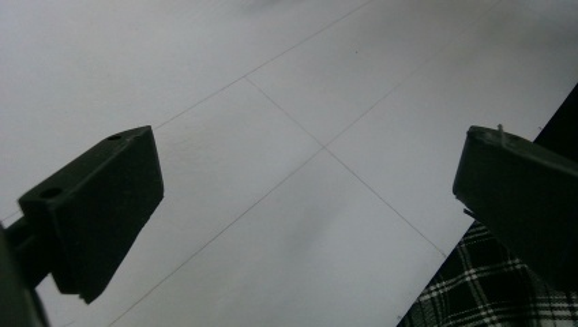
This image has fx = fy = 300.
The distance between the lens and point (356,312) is 6.6 inches.
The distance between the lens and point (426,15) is 12.0 inches.
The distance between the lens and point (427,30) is 11.6 inches.
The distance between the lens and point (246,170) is 8.1 inches.
